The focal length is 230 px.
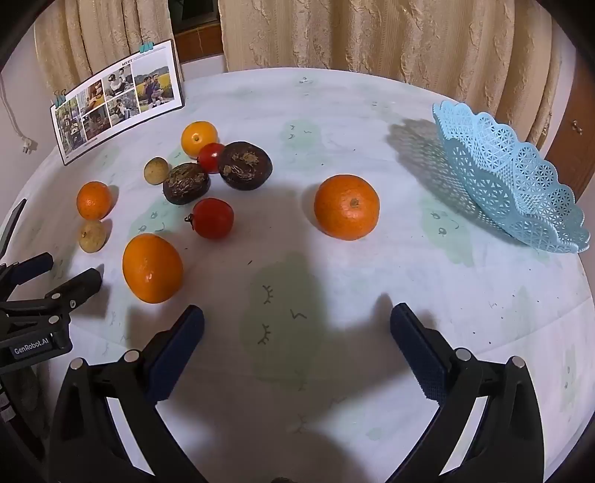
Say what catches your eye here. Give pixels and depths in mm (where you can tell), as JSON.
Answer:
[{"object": "basket", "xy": [513, 178]}, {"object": "white cloth", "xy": [335, 112], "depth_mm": 260}, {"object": "mandarin", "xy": [347, 207], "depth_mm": 120}]

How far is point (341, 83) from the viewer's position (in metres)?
0.34

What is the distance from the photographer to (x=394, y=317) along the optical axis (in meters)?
0.10

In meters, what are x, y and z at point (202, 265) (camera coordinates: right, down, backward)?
(-0.057, 0.014, -0.134)

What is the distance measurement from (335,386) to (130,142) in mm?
390

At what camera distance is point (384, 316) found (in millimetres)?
112

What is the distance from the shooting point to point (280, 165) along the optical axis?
190mm

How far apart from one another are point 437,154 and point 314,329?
0.23 metres

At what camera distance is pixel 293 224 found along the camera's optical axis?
15.0 cm

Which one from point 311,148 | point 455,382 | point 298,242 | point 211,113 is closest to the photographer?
point 455,382

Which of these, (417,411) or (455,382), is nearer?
(455,382)

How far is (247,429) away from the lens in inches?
3.17

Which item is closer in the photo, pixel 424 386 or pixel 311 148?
pixel 424 386

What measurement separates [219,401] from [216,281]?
0.07 meters

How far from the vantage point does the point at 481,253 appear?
131 mm

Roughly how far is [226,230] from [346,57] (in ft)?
1.98

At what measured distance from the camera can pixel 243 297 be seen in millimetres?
122

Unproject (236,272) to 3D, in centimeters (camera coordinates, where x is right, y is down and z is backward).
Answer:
(-3.4, 1.7, -13.0)
